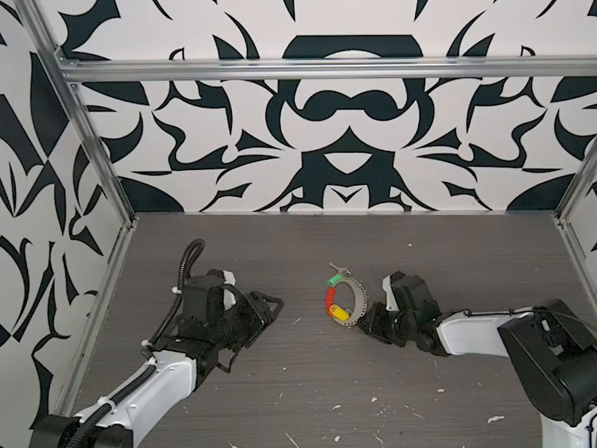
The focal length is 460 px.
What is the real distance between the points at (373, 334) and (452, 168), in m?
0.522
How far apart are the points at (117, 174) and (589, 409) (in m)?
1.129
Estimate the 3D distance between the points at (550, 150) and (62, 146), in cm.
111.6
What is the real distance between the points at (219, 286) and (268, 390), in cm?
31.3
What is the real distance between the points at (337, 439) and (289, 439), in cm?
8.9
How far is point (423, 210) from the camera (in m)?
1.272
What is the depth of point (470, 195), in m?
1.255
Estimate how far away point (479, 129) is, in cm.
109.2
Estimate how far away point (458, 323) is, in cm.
71.1
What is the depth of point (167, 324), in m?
0.697
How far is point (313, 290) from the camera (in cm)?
108.9
